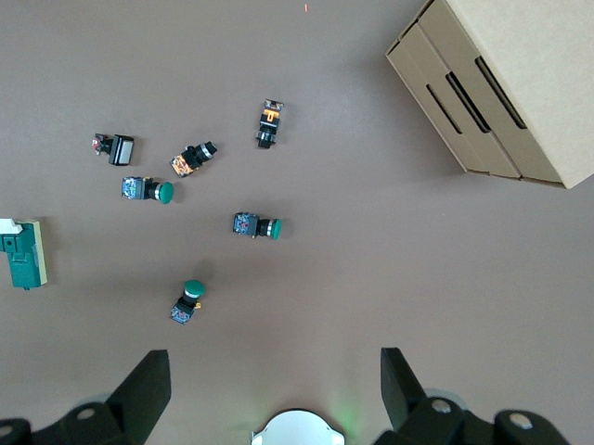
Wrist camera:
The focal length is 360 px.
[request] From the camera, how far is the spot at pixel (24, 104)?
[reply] 60.9 centimeters, roughly.
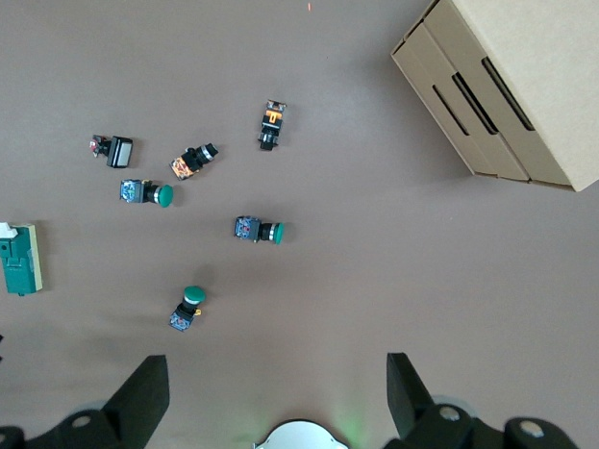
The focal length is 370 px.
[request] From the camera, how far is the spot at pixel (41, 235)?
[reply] 66.4 centimeters, roughly.
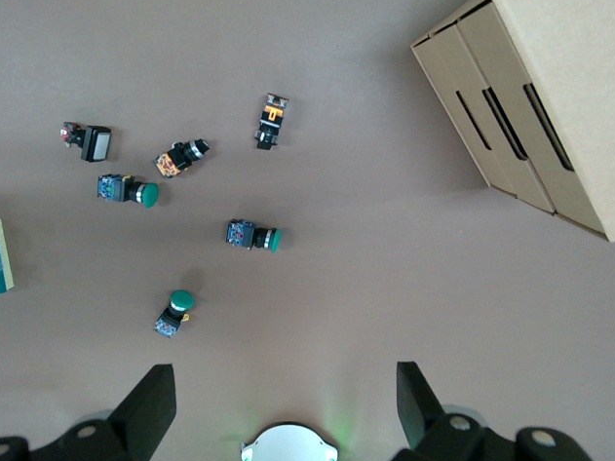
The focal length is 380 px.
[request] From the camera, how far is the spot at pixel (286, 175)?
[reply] 57.5 centimeters, roughly.
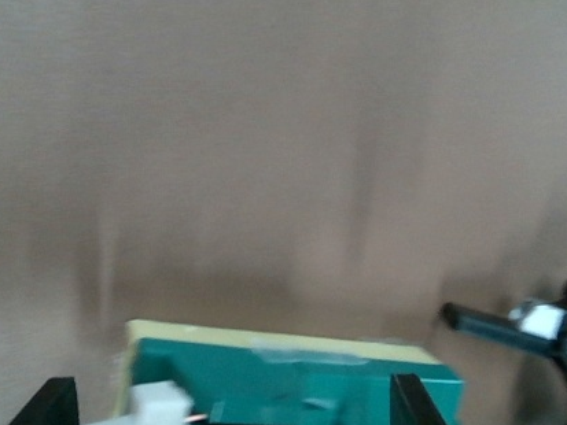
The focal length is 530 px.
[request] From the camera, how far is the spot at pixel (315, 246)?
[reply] 19.7 centimeters, roughly.
